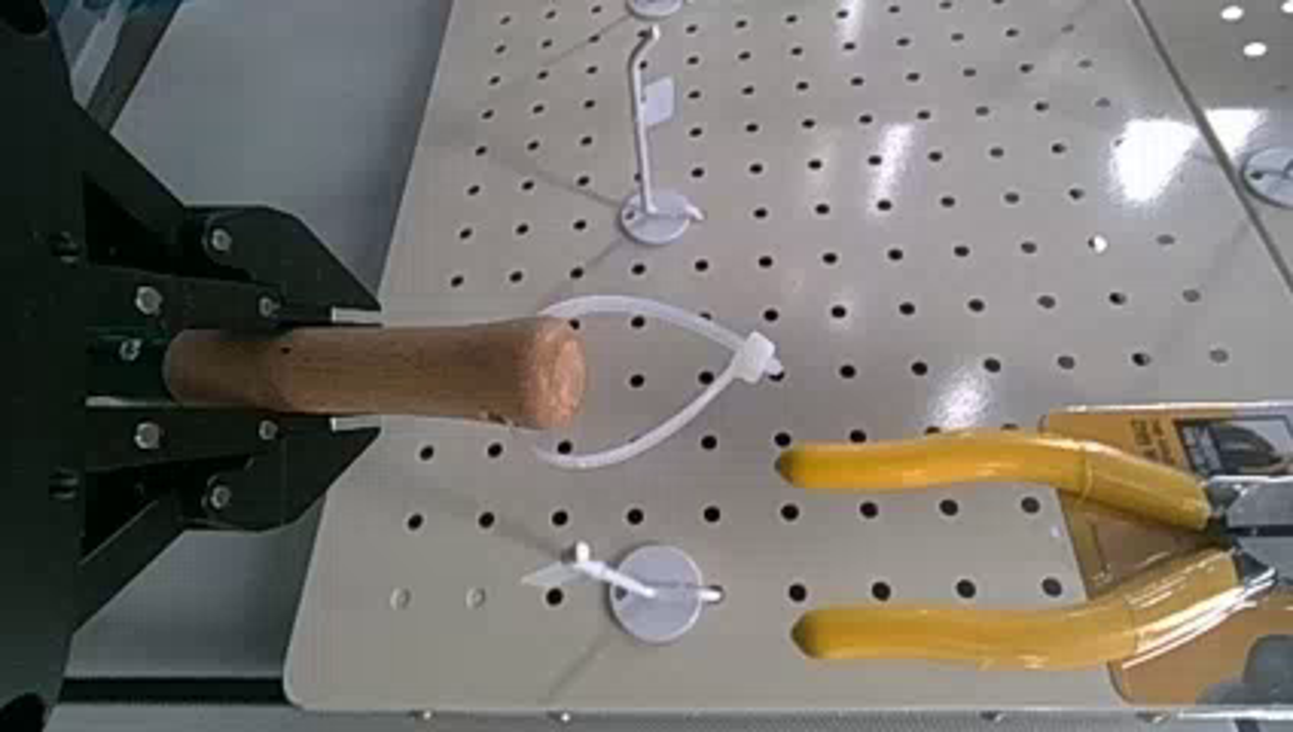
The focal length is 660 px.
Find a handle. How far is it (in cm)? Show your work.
Pixel: (1093, 471)
Opposite edges: (798, 448), (1202, 490)
Span in the image = √((1202 - 798)² + (490 - 448)²) = 406 px
Physical span ≈ 9.3 cm
Depth = focal length × physical span / span in the image = 660 × 9.3 / 406 = 15.1 cm
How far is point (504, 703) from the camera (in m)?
0.224
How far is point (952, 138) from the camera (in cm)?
32.5
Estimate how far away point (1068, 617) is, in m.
0.143
